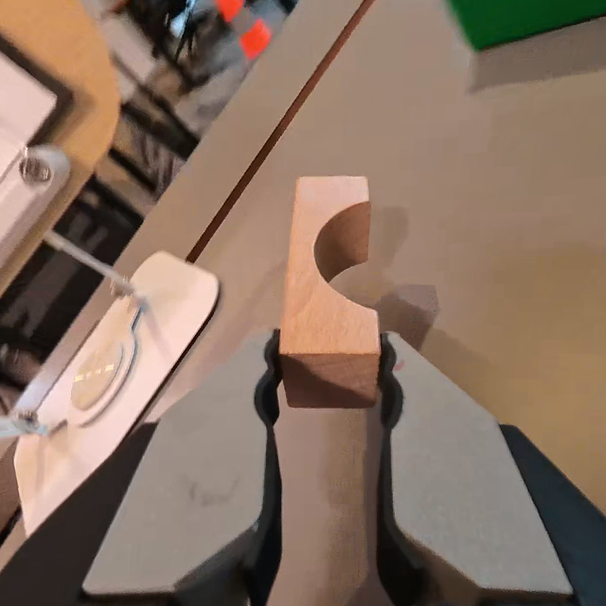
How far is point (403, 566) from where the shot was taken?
0.210ft

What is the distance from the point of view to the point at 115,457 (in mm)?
84

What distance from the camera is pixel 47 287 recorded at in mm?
1353

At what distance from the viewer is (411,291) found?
206mm

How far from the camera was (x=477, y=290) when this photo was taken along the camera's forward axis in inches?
7.20

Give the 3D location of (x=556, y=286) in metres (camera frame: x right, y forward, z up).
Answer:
(0.095, 0.160, 0.005)

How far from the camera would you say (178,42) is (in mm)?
5559

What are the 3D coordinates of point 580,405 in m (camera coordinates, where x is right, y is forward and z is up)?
(0.089, 0.131, -0.033)

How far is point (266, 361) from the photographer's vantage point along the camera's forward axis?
11.4cm

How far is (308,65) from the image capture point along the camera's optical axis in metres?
0.451

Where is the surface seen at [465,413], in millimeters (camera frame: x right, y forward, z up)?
(36, 92, -25)

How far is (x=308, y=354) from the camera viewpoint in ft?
0.403
